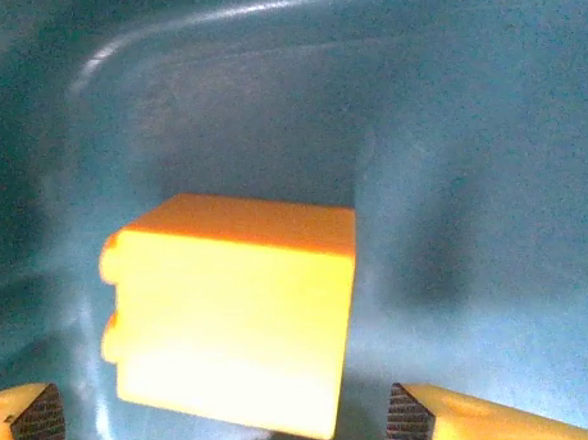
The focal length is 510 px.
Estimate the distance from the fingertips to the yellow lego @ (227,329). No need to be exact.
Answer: It's 2 centimetres.
